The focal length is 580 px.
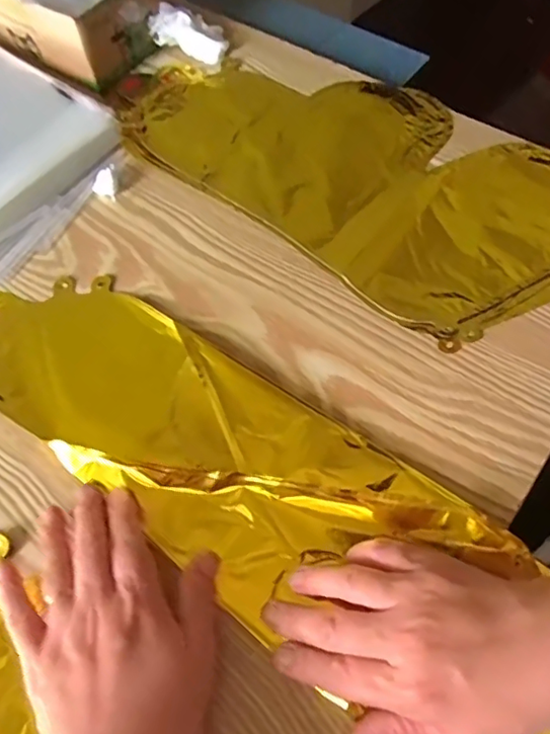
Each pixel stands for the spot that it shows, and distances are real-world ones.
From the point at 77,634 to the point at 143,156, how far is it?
388 millimetres

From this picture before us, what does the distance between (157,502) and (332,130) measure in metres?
0.346

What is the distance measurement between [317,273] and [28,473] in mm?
244

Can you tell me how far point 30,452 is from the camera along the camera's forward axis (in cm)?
38.7

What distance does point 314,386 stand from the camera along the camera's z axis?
0.395 metres

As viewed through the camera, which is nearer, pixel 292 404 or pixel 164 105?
pixel 292 404

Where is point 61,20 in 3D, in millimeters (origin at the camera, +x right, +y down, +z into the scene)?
(-184, -299, 506)

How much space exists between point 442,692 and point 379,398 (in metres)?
0.181

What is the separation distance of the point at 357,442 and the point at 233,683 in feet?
0.502

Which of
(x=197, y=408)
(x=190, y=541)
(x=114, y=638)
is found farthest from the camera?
(x=197, y=408)

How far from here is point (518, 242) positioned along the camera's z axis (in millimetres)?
435

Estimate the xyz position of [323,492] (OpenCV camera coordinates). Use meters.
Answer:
(0.029, 0.075, 0.346)

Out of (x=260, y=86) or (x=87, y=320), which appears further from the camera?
(x=260, y=86)

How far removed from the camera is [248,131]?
20.32 inches

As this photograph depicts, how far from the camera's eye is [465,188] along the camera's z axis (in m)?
0.459

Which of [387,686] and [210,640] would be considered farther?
[210,640]

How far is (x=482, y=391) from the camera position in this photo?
382 mm

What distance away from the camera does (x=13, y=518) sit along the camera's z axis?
0.368 m

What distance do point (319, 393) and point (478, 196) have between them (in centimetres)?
21.1

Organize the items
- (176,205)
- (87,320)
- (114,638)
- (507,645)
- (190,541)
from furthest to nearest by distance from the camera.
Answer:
1. (176,205)
2. (87,320)
3. (190,541)
4. (114,638)
5. (507,645)

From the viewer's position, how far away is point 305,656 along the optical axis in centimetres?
30.3

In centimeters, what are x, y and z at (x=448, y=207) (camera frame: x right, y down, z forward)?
(13.8, -12.7, 45.5)

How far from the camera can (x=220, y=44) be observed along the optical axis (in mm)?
570
